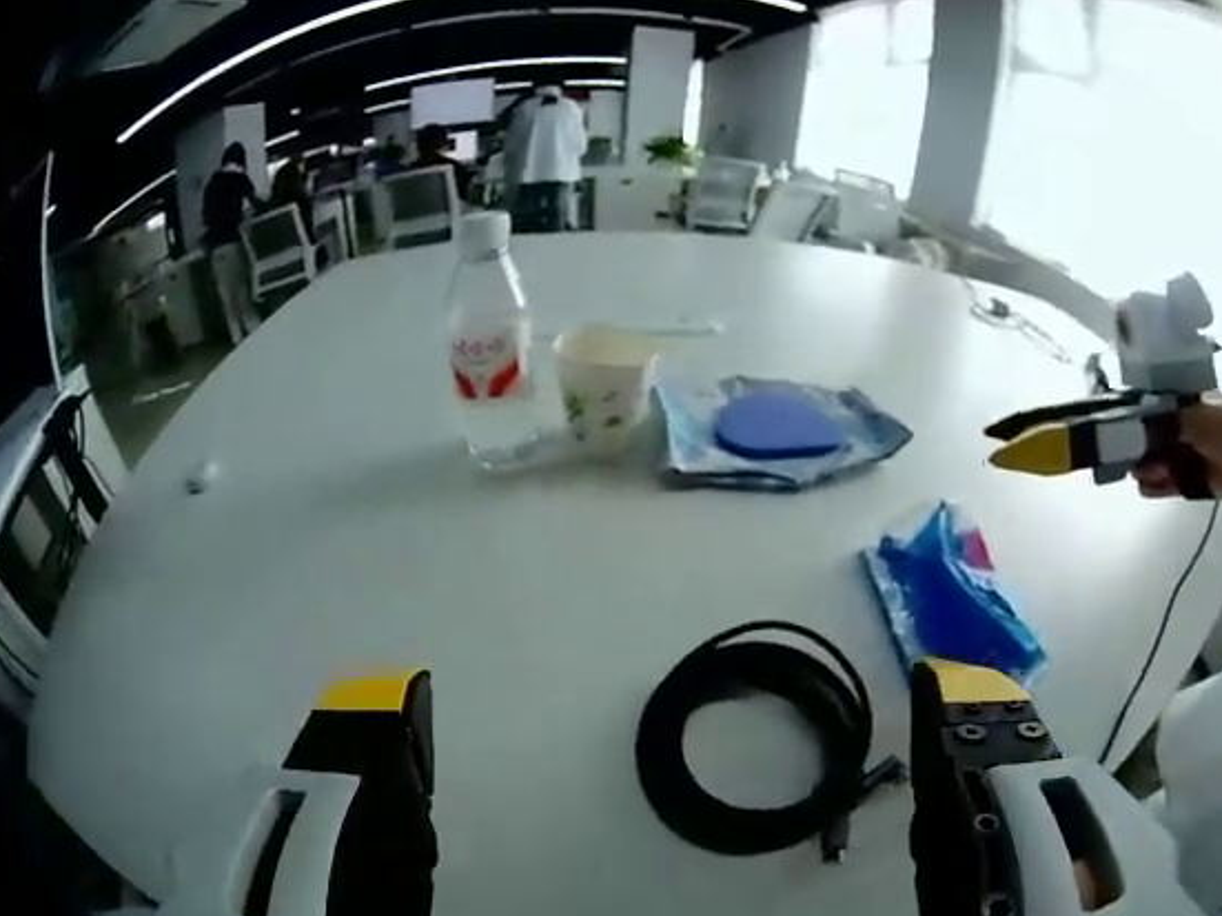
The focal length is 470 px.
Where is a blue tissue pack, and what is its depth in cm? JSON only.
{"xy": [945, 604], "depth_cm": 23.7}
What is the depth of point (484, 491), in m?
0.311
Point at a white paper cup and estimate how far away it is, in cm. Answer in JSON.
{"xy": [604, 398], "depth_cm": 30.5}
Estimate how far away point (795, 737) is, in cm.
19.5
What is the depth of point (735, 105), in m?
4.369
